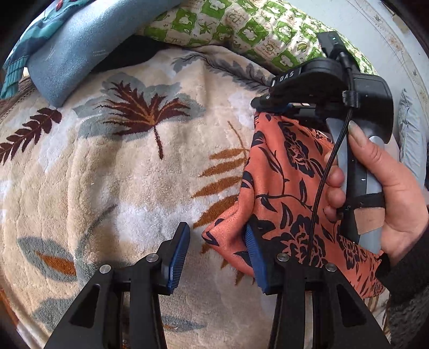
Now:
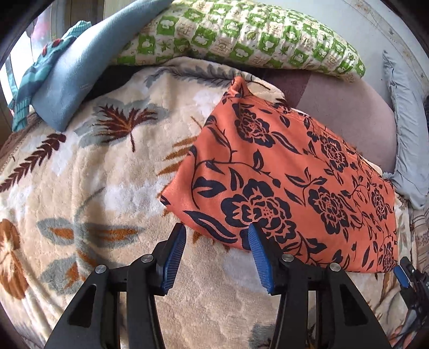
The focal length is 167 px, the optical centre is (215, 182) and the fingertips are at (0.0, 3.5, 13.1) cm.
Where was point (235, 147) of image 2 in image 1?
[287, 175]
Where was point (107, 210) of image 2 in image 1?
[123, 241]
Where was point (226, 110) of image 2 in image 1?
[274, 128]
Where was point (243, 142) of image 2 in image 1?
[292, 169]
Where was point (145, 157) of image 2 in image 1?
[177, 168]
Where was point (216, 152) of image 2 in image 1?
[271, 182]
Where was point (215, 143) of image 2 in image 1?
[269, 169]
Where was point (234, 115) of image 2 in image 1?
[282, 135]
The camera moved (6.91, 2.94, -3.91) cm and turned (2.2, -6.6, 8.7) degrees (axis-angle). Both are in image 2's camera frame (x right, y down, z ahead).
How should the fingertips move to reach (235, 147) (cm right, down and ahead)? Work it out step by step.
Match in image 1: (287, 175)
Lens distortion: small
With the camera's turn undone = (287, 175) rotated by (-2.2, 6.6, -8.7) degrees = (309, 168)
Disparity in x = 309 − 235 = 74 px
Pixels from centre = 309 − 215 = 94 px
Depth = (focal length × move right − pixels from centre × move ahead) ÷ disparity = (167 × 6.91 − 94 × (-3.91)) ÷ 74 = (1153.97 − (-367.54)) ÷ 74 = 1521.51 ÷ 74 = 20.6 cm
Right of the camera = (x − centre x) × depth ÷ focal length = (235 − 215) × 20.6 ÷ 167 = 2.5 cm
Down from the camera = (y − centre y) × depth ÷ focal length = (147 − 182) × 20.6 ÷ 167 = -4.3 cm
Offset = (right, down, depth) − fingertips = (2.5, -4.3, 20.6) − (0.0, 3.5, 13.1) = (2.5, -7.8, 7.5) cm
Between the fingers? no
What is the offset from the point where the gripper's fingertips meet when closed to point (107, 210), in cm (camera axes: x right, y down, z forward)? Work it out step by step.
Match in image 1: (123, 241)
Lens distortion: too large to triangulate
Depth ≈ 15.6 cm
Right of the camera ≈ -12.1 cm
Down from the camera ≈ 3.1 cm
Offset = (right, down, depth) − fingertips = (-12.1, 3.1, 15.6) − (0.0, 3.5, 13.1) = (-12.1, -0.4, 2.5) cm
Between the fingers? no
